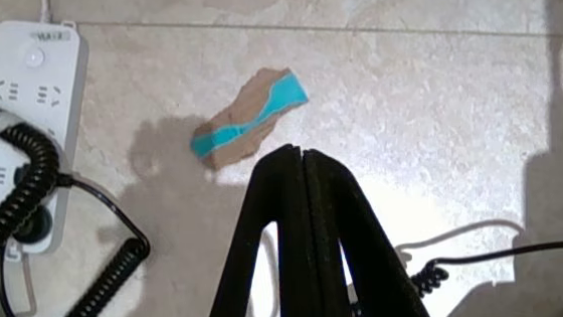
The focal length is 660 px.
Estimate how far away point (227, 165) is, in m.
0.673
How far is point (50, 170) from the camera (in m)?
0.593
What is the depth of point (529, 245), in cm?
65.7
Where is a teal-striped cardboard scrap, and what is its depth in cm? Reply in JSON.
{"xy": [249, 119], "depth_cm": 67.3}
